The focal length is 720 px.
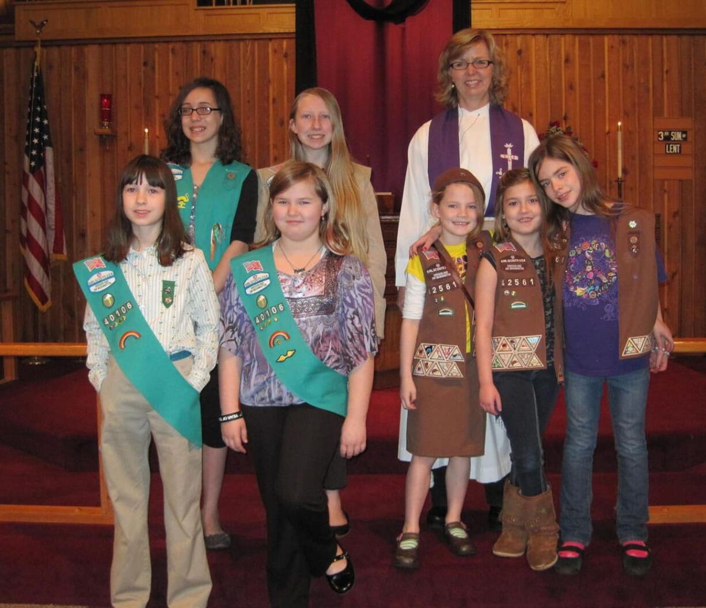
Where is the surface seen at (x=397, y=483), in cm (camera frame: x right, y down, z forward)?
(21, 85, 340)

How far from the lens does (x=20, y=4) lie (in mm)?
6645

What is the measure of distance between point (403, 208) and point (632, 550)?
4.96 ft

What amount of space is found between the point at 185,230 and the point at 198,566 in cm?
106

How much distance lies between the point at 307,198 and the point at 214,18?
508cm

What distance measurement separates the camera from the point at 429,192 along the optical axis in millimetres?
2930

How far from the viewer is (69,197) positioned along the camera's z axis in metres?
6.77

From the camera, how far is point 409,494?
2.51 m

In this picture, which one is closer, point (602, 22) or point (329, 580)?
point (329, 580)

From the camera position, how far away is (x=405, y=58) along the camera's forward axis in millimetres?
6090

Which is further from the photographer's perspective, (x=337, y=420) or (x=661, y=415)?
(x=661, y=415)

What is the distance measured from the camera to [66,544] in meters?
2.74

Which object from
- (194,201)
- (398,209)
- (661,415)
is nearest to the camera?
(194,201)

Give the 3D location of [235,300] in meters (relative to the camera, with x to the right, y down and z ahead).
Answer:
(-0.36, -0.01, 2.23)

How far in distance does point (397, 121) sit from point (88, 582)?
4678 mm

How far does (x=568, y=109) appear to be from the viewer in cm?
655

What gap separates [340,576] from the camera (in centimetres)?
235

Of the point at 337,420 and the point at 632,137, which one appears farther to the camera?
the point at 632,137

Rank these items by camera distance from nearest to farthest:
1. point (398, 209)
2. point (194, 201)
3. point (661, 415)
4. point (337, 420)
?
point (337, 420) < point (194, 201) < point (661, 415) < point (398, 209)

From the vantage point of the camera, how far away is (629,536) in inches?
97.1

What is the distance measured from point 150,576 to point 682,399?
11.0ft

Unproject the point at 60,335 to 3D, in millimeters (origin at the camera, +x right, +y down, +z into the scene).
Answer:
(-2770, 303, 6832)

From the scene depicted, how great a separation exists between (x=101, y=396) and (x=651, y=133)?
5869 millimetres
